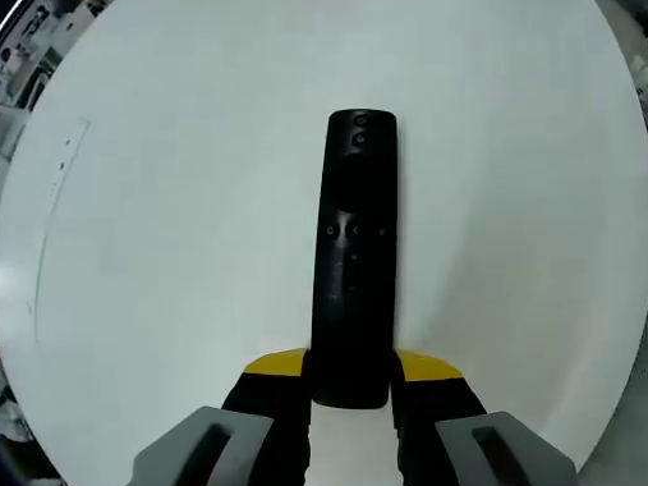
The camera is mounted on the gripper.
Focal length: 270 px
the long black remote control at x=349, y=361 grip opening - 34 mm.
